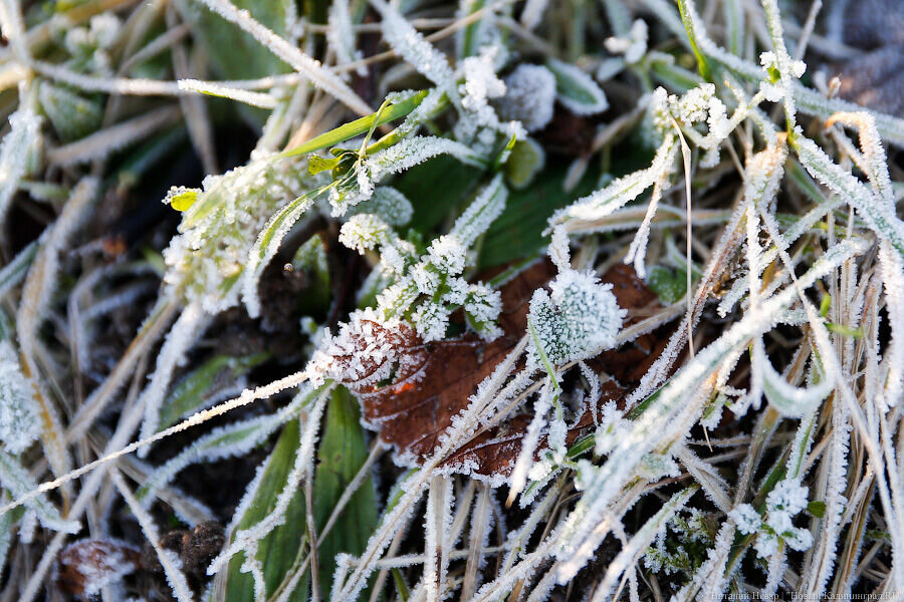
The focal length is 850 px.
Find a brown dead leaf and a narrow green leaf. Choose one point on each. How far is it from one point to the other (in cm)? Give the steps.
Brown dead leaf: pixel (471, 363), depth ≈ 15.9 cm
Narrow green leaf: pixel (357, 126), depth ≈ 14.9 cm
Gap across the image ≈ 4.7 cm
Depth gap = 15.9 - 14.9 = 1.0 cm
Straight-line distance = sqrt(gap across the image^2 + depth gap^2) = sqrt(4.7^2 + 1.0^2) = 4.8 cm
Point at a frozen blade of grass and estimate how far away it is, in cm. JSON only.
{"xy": [680, 407], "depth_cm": 14.1}
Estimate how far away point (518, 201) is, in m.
0.178
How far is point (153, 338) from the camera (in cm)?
17.0
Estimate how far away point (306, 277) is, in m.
0.167
